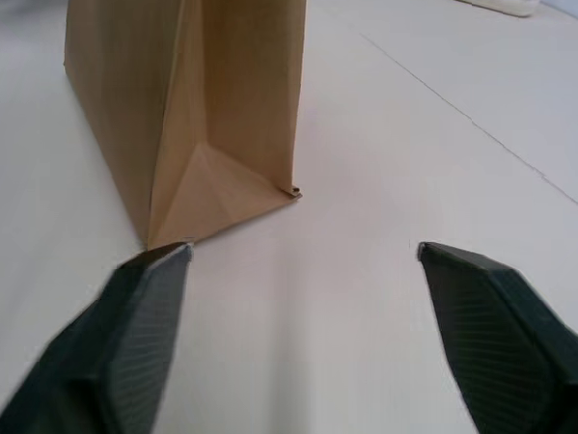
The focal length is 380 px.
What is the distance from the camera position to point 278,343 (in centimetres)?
17.6

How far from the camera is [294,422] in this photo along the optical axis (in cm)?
15.4

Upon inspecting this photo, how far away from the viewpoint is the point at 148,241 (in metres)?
0.189

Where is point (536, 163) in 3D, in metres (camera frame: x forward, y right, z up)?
(0.325, 0.209, 0.045)

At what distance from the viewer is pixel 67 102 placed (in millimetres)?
289

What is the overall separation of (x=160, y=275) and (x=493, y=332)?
0.210 ft

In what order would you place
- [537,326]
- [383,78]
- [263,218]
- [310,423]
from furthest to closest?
[383,78]
[263,218]
[310,423]
[537,326]

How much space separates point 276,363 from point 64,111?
245mm

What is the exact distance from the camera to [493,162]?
0.317m

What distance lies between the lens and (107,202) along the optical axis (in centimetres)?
22.4

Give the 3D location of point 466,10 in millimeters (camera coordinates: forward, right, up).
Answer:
(571, 264, 308)

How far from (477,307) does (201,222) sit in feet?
0.517

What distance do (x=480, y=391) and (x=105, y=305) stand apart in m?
0.070

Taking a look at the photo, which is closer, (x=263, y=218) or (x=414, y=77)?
(x=263, y=218)

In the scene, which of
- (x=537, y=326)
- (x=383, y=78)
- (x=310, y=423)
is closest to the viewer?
(x=537, y=326)

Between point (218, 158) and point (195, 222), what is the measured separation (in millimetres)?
48

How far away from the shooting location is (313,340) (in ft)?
0.586

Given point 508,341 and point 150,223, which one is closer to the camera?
point 508,341

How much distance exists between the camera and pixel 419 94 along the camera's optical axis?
1.225ft

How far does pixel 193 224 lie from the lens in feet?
0.670

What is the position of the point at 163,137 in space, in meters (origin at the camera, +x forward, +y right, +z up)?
(0.162, -0.054, 0.034)
